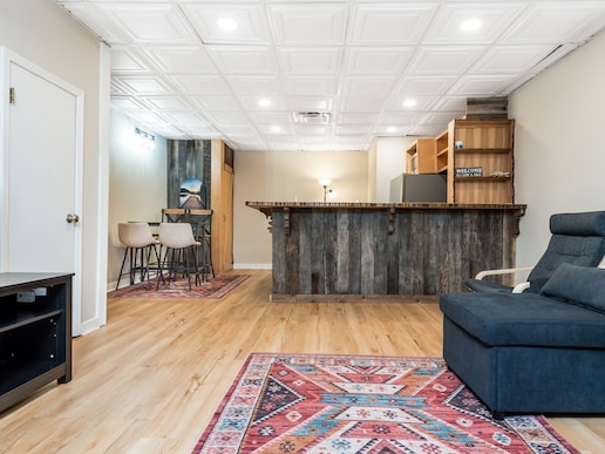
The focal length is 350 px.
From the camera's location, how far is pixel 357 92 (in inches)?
170

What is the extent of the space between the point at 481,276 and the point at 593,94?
5.94 ft

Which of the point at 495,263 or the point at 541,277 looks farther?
the point at 495,263

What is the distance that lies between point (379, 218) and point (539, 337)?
8.76 feet

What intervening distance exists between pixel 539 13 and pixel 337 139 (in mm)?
4034

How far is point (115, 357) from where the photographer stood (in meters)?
2.41

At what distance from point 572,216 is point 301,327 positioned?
2.41 metres

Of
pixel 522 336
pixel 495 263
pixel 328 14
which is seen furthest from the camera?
pixel 495 263

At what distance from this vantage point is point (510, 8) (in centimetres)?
263

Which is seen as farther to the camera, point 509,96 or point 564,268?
point 509,96

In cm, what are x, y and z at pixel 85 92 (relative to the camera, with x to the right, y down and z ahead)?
(-179, -111, 293)

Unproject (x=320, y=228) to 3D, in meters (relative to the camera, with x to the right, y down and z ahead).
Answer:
(0.22, 0.01, 4.22)

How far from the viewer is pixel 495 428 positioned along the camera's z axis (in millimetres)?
1563

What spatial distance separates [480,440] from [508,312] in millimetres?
596

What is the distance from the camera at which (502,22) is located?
282 cm

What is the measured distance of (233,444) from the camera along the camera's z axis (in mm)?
1433

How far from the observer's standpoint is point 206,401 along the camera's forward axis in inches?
70.7

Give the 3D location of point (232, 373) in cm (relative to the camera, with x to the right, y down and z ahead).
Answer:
(-42, 89, 213)

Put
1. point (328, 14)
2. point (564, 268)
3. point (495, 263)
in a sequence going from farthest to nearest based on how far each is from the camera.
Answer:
point (495, 263)
point (328, 14)
point (564, 268)

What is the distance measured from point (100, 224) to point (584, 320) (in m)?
3.47

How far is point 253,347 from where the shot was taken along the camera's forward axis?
260cm

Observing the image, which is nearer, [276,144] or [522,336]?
[522,336]

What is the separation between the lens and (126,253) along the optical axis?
512cm
